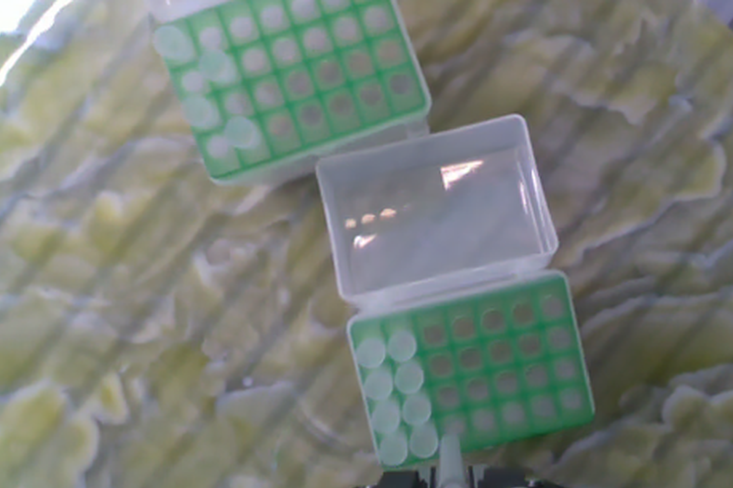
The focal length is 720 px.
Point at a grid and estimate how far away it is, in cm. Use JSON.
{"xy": [294, 72], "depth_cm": 37.6}
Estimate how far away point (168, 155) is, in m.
0.508
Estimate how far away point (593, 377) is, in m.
0.535
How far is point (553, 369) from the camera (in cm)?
39.5
